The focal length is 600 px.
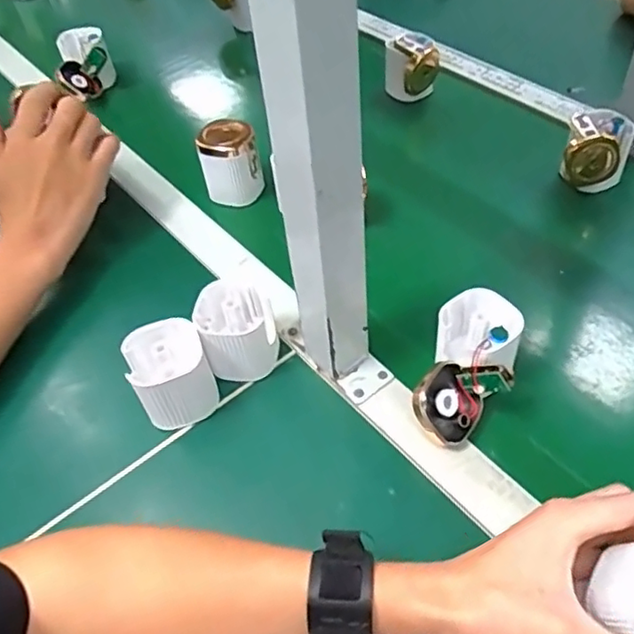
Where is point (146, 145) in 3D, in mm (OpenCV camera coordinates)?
(-224, -226, 798)

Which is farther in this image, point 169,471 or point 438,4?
point 438,4

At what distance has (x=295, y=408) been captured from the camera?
47.6cm

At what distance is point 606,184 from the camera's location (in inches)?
24.20

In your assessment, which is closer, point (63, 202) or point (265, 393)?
point (265, 393)

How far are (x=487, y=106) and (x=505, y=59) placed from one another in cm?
32.5

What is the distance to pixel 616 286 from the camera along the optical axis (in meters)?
0.665

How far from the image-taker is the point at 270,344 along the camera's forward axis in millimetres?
474

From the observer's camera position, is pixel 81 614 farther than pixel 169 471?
No

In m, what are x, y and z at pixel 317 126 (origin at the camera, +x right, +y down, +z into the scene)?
(0.000, -0.097, 0.305)

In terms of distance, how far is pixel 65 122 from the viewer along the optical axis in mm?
549

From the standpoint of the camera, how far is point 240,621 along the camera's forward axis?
0.330 metres

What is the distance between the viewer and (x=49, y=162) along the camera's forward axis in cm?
52.2

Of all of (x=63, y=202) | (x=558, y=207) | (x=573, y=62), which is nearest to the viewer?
(x=63, y=202)

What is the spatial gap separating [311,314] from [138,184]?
0.306 m

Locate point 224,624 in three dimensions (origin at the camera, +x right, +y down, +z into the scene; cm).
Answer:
(-4.9, 16.3, 33.0)

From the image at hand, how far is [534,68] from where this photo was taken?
0.998 m

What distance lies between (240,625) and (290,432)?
155 mm

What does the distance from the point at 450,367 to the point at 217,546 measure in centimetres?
19.9

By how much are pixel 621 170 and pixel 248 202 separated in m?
0.395

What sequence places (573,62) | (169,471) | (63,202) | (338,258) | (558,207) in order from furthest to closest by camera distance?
(573,62) → (558,207) → (63,202) → (169,471) → (338,258)

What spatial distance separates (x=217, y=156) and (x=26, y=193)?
0.178 m

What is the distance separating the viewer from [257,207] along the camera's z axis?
663 millimetres
